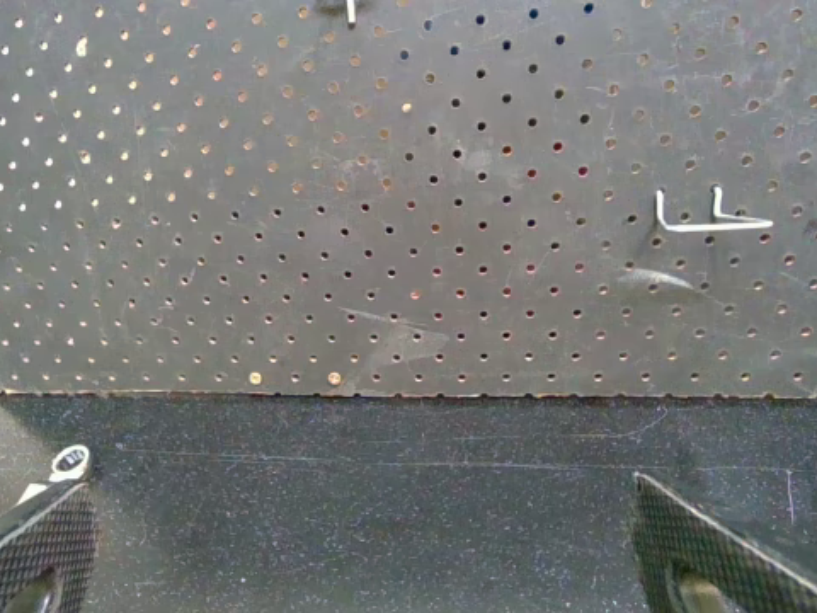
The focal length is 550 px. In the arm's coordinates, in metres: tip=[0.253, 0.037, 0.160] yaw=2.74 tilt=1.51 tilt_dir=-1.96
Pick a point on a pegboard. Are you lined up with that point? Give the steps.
Pegboard: pixel (279, 201)
Spot straight below the gripper: below the picture
Offset right in the picture ≈ -0.059 m
Offset up in the picture ≈ 0.236 m
Picture right, in the arm's axes = (cos(yaw), sin(yaw)) = (cos(2.74), sin(2.74)) = (-0.920, 0.391)
Picture up, in the arm's axes = (-sin(yaw), cos(yaw)) = (-0.391, -0.920)
Move = offset right × picture right + offset up × picture up = -0.059 × (-0.920, 0.391) + 0.236 × (-0.391, -0.920) = (-0.038, -0.240) m
Target = tip + move = (0.253, 0.037) + (-0.038, -0.240) = (0.215, -0.203) m
Distance to move = √((-0.038)² + (-0.240)²) = 0.243 m
Lined up (within 0.02 m)? 0.243 ≥ 0.02, so no
